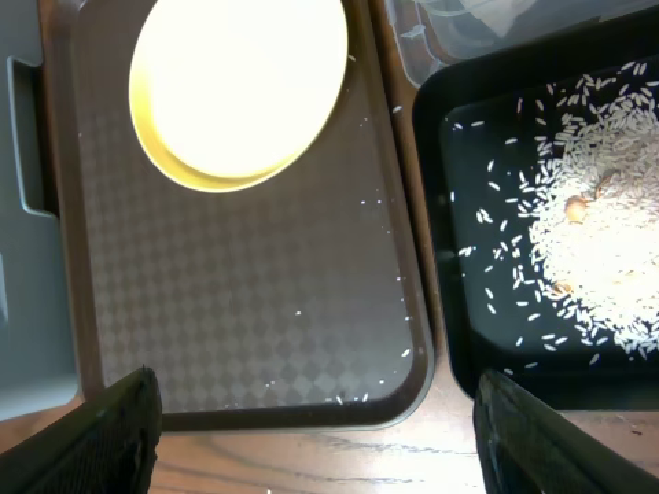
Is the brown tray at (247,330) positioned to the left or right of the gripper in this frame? Left.
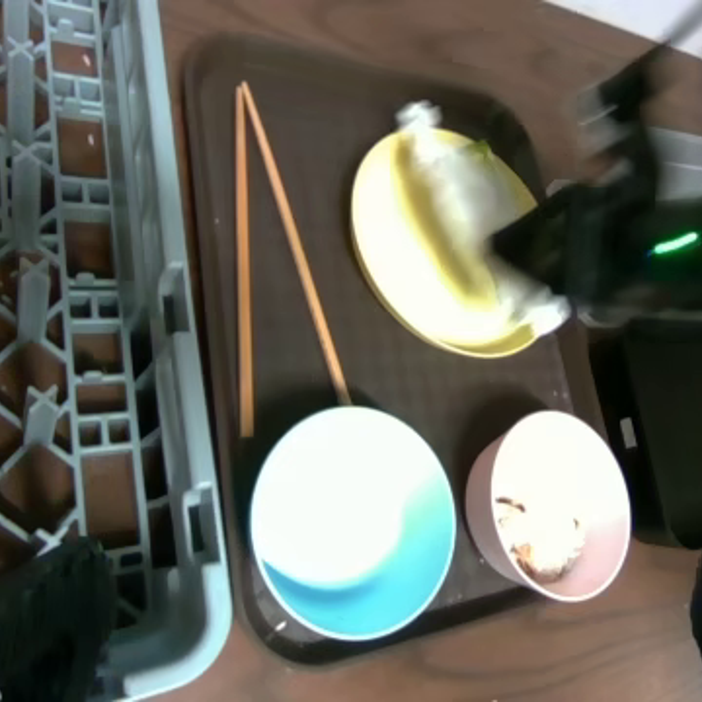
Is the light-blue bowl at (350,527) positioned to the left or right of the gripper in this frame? Left.
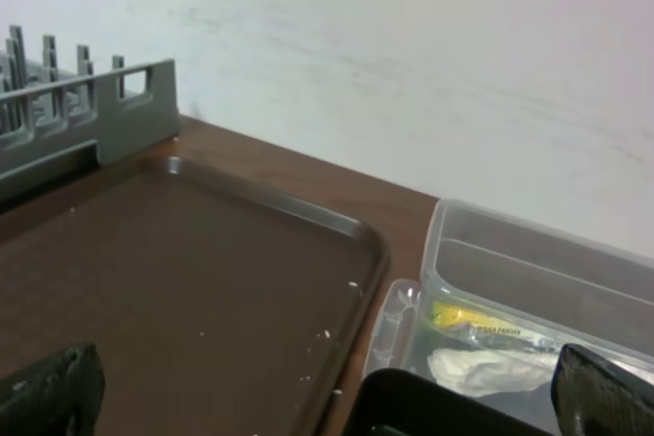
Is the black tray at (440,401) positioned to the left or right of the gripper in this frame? Right.
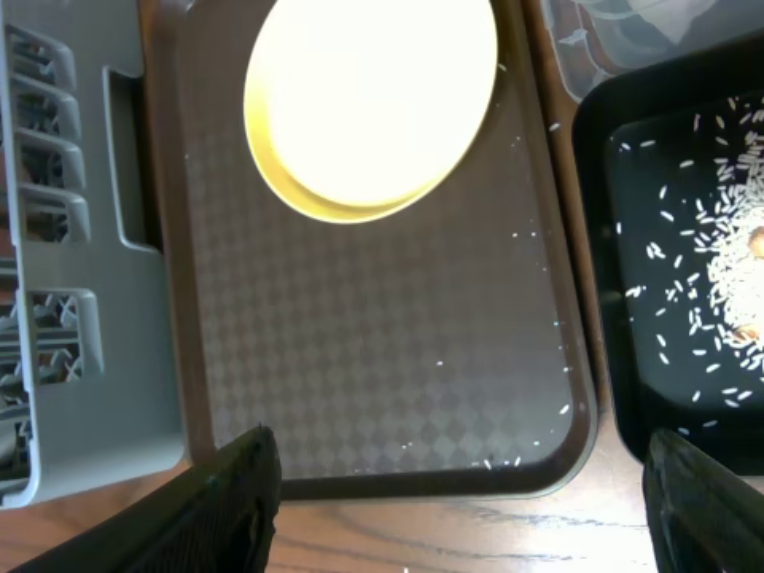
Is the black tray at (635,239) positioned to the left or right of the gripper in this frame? Right.
